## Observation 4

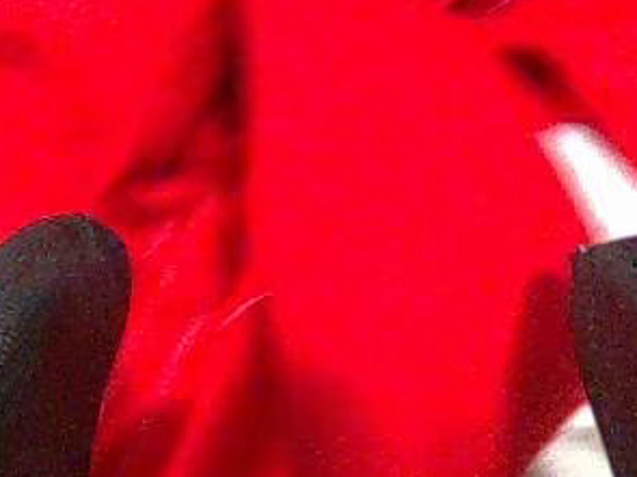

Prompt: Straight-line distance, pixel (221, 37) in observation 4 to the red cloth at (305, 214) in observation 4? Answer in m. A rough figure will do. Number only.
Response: 0.04

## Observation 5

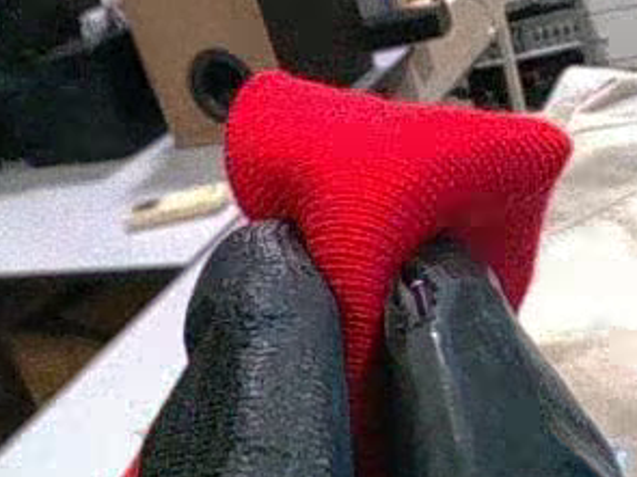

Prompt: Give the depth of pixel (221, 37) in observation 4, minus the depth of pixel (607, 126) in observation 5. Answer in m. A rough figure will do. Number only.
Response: -0.48

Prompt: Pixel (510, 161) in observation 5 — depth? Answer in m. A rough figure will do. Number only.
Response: 0.09

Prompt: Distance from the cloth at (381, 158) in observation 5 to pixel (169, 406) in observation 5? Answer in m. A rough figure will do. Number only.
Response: 0.03

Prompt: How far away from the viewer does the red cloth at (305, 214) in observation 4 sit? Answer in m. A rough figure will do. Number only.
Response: 0.12

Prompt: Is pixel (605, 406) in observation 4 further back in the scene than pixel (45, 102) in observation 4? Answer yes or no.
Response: No

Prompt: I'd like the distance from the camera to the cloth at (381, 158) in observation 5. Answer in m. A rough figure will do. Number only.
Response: 0.08

